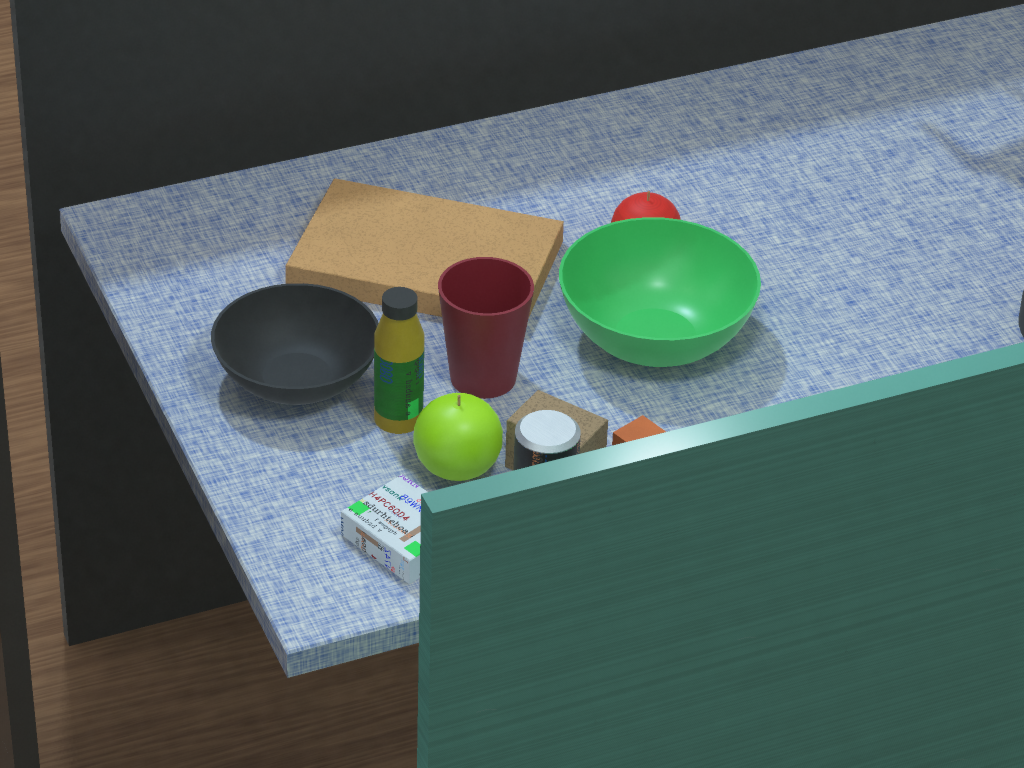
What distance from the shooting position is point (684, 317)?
9.280 feet

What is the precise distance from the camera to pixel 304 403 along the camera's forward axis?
8.845 feet

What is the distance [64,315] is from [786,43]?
807 millimetres

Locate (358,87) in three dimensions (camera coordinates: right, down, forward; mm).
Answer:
(-152, -294, 3080)

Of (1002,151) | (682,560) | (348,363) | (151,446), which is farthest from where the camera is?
(151,446)

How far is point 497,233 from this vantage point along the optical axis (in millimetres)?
2883

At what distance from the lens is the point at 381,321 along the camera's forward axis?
2639 mm

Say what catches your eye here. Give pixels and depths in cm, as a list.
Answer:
- bottle (398, 363): 264.6 cm

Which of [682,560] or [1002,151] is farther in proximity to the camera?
[1002,151]

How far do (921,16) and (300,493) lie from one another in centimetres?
104.3

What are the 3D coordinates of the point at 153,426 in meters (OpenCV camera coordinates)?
(-0.374, 0.044, 3.243)

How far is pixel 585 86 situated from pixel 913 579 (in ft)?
3.609

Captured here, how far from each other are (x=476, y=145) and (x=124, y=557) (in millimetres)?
644

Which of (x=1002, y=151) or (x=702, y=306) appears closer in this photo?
(x=702, y=306)

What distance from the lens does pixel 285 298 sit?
9.116 ft

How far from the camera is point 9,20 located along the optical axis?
171.12 inches

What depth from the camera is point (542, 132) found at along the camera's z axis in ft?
10.029

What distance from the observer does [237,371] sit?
2.730 meters
